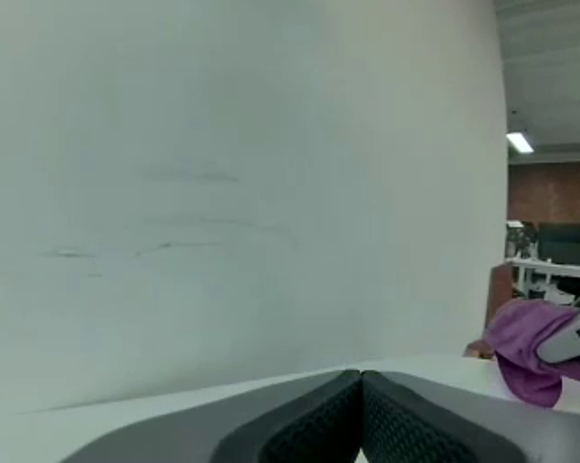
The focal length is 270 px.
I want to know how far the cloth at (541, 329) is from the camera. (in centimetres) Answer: 16.7
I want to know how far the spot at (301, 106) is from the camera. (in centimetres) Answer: 42.2
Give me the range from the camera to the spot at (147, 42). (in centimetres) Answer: 29.3
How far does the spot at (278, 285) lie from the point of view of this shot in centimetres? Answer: 41.6
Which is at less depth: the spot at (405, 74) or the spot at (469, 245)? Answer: spot at (405, 74)
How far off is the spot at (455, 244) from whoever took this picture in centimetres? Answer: 76.4
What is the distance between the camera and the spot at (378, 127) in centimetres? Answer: 52.6
